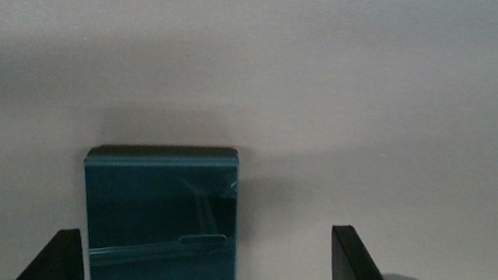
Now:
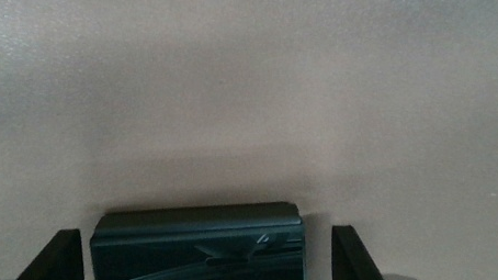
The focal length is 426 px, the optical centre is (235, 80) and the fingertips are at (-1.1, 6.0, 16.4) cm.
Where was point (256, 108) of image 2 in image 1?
[213, 76]
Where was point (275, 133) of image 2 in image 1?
[226, 96]
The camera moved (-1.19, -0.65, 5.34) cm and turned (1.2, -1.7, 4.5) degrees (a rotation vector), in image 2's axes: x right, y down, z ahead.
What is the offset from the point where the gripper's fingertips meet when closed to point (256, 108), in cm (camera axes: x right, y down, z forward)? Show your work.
Match in image 1: (213, 76)
Lens distortion: small
Corrected for the turn = (213, 76) rotated by (-1.2, 1.7, -4.5) degrees = (226, 86)
Shift in x = 226 - 256 = -30 px
Pixels from centre = 226 - 235 = -9 px
Depth = (focal length * move right - pixels from centre * move ahead) / shift = (426 * (-1.19) - (-9) * 5.34) / (-30) = (-506.94 - (-48.06)) / (-30) = -458.88 / (-30) = 15.3 cm
Right of the camera = (x - centre x) * depth / focal length = (256 - 235) * 15.3 / 426 = 0.8 cm
Down from the camera = (y - centre y) * depth / focal length = (108 - 80) * 15.3 / 426 = 1.0 cm
Offset = (right, down, depth) - fingertips = (0.8, 1.0, 15.3) - (-1.1, 6.0, 16.4) = (1.9, -5.0, -1.1) cm
Between the fingers? no
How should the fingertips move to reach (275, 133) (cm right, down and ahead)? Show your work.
Match in image 1: (226, 96)
Lens distortion: small
Corrected for the turn = (226, 96) rotated by (-1.2, 1.7, -4.5) degrees = (240, 105)
Shift in x = 240 - 275 = -35 px
Pixels from centre = 240 - 235 = 5 px
Depth = (focal length * move right - pixels from centre * move ahead) / shift = (426 * (-1.19) - 5 * 5.34) / (-35) = (-506.94 - 26.7) / (-35) = -533.64 / (-35) = 15.2 cm
Right of the camera = (x - centre x) * depth / focal length = (275 - 235) * 15.2 / 426 = 1.4 cm
Down from the camera = (y - centre y) * depth / focal length = (133 - 80) * 15.2 / 426 = 1.9 cm
Offset = (right, down, depth) - fingertips = (1.4, 1.9, 15.2) - (-1.1, 6.0, 16.4) = (2.5, -4.1, -1.2) cm
Between the fingers? no
